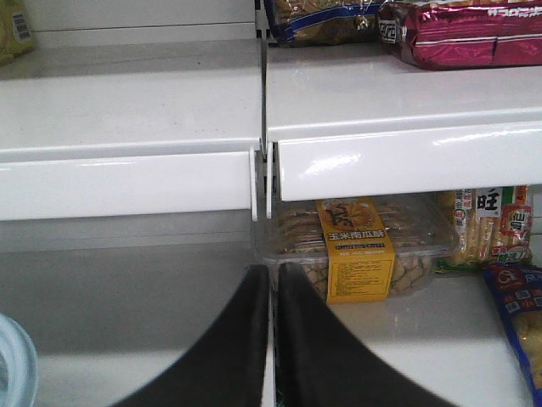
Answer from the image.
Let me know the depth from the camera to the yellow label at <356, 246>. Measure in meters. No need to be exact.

about 0.48 meters

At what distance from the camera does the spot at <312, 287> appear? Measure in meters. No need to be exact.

about 0.10 meters

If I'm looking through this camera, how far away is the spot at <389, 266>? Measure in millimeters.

about 480 millimeters

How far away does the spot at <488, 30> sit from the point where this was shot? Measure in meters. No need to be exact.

about 0.26 meters

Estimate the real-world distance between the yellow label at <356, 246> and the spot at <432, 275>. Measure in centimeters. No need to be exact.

about 12 centimeters

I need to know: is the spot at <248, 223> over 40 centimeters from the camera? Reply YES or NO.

YES

